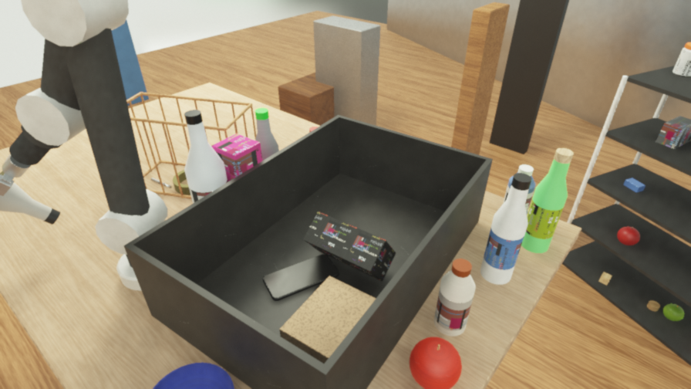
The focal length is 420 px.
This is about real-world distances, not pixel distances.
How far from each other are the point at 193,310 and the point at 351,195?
533 mm

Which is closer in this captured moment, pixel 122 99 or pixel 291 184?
pixel 122 99

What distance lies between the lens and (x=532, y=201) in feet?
2.87

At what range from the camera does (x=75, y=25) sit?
0.54 metres

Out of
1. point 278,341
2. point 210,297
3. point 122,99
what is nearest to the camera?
point 278,341

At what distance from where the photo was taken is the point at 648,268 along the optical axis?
1.67 metres

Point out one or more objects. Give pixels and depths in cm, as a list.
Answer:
- bottle (455, 299): 68.7 cm
- box (350, 245): 79.4 cm
- phone (299, 277): 83.8 cm

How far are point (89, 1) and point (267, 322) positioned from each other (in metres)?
0.55

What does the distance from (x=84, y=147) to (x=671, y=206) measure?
2.09 meters

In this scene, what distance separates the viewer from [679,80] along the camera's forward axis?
1.50m

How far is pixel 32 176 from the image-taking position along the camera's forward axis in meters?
1.16

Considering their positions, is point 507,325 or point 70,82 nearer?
point 70,82

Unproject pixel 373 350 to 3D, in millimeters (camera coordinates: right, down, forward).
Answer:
(41, 228, 623)

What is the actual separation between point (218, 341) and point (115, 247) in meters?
0.29

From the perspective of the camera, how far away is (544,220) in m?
0.86

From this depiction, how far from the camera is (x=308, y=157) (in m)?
1.01

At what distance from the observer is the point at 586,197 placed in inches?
97.37

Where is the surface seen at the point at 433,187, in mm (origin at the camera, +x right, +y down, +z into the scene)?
(209, -17, 1013)
